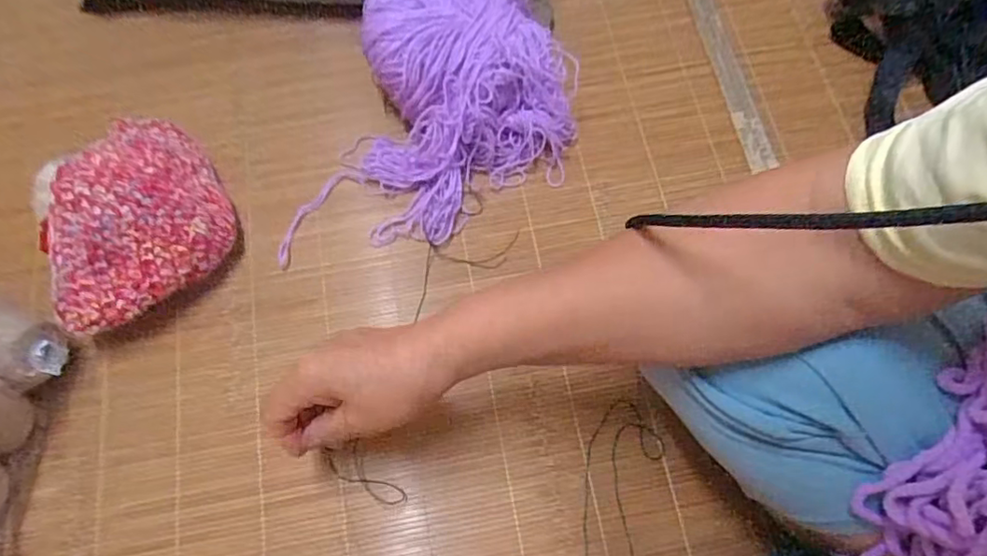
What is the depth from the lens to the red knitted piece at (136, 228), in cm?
46.9
